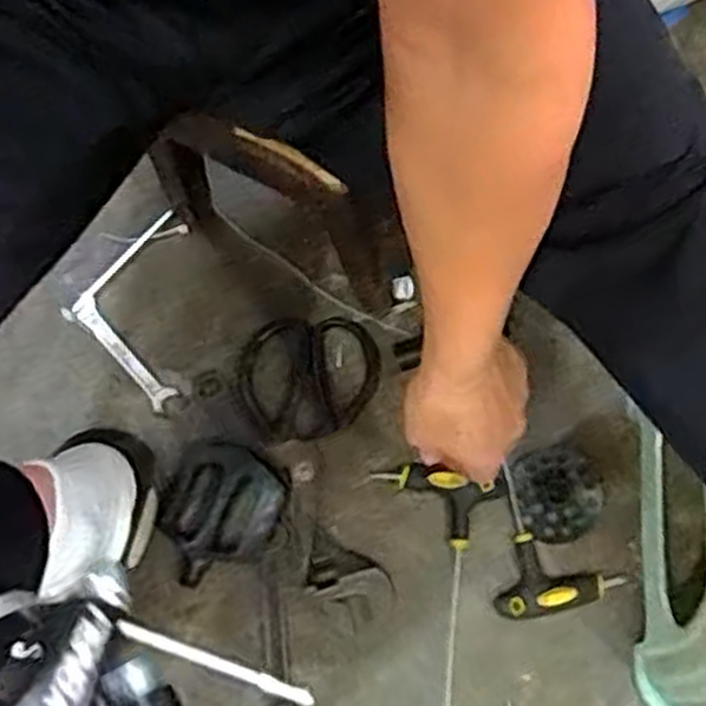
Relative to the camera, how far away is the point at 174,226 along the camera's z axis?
830 mm

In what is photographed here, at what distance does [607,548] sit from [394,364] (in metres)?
0.229

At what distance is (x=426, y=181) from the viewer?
15.36 inches

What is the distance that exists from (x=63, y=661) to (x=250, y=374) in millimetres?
605

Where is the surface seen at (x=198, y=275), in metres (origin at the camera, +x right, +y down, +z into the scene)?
(-0.136, -0.073, 0.821)

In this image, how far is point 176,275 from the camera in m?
0.822

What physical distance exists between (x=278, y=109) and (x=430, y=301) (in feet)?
0.438

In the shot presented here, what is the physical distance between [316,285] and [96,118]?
0.381 metres

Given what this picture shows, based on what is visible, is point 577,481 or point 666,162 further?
point 577,481

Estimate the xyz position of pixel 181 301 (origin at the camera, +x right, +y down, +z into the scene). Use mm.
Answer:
(-149, -49, 812)

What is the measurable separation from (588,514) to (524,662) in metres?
0.121

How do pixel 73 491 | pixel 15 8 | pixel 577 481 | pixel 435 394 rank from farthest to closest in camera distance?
pixel 577 481, pixel 73 491, pixel 435 394, pixel 15 8

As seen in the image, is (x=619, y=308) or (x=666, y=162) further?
(x=619, y=308)

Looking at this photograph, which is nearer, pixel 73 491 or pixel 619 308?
pixel 619 308

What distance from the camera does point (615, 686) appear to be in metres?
0.682

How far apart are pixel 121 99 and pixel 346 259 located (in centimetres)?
27.1

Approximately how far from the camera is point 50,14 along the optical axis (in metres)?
0.392

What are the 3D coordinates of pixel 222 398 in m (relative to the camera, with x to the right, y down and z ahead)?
(-0.107, 0.035, 0.781)

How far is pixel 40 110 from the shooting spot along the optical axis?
40.2 cm

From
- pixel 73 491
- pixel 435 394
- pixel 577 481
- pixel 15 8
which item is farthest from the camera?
pixel 577 481

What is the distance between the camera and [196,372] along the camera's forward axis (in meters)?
0.788

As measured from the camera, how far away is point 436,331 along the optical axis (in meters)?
0.486

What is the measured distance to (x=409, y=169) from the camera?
1.299ft
